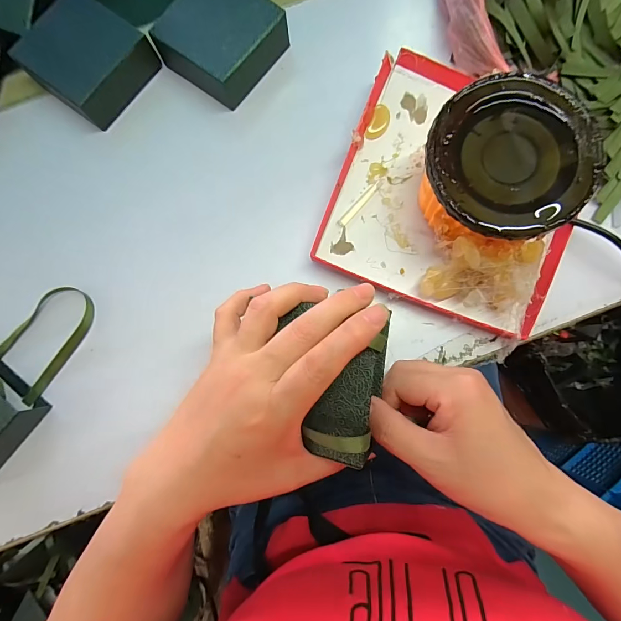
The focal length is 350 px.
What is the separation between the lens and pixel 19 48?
0.336 m

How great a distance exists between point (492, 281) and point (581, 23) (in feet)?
0.914

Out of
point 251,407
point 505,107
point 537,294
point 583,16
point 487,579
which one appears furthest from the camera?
point 583,16

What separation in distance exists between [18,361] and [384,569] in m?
0.348

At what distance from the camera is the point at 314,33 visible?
35.7 cm

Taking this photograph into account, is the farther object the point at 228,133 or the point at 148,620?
the point at 228,133

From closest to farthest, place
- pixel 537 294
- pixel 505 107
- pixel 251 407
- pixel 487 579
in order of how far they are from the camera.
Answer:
pixel 251 407 → pixel 487 579 → pixel 505 107 → pixel 537 294

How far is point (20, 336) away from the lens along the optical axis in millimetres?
324

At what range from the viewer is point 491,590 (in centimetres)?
21.1

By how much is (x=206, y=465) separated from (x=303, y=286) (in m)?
0.117

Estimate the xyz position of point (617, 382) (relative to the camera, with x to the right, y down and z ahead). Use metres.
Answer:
(0.733, 0.171, 0.801)

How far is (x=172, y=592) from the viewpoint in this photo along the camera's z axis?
255 millimetres

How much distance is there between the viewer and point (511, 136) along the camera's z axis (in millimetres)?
245

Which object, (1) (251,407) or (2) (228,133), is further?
(2) (228,133)

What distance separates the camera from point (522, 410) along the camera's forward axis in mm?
720

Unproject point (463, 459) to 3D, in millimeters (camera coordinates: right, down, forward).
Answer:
(86, 83, 192)

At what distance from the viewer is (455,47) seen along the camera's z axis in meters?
0.323

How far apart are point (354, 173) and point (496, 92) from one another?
0.398 feet

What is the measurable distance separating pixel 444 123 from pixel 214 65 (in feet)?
0.701

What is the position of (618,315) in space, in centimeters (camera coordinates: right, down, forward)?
(76.0, 1.1, 82.9)

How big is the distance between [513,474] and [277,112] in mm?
366

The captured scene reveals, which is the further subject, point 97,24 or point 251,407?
point 97,24

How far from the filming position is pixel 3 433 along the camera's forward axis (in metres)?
0.283
